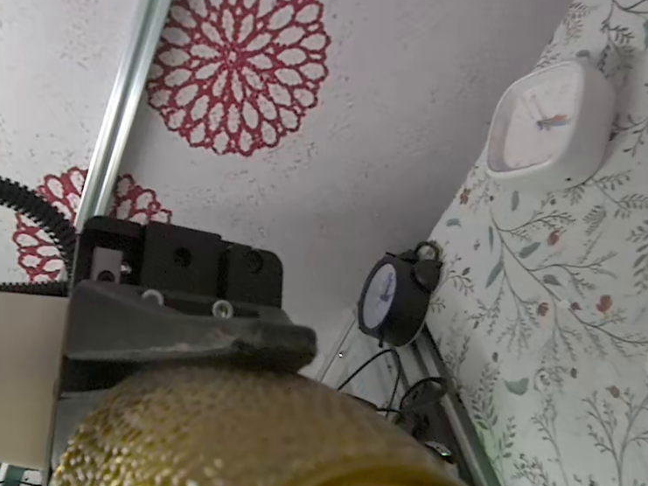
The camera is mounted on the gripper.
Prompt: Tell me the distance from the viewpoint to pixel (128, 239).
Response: 18.3 centimetres.

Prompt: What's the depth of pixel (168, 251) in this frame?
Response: 18.3 centimetres.

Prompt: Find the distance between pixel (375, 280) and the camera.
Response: 68.8 centimetres.

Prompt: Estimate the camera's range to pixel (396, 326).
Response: 62.9 centimetres.

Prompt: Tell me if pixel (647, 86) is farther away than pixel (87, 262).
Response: Yes.

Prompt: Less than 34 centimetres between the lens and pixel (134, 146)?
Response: No.

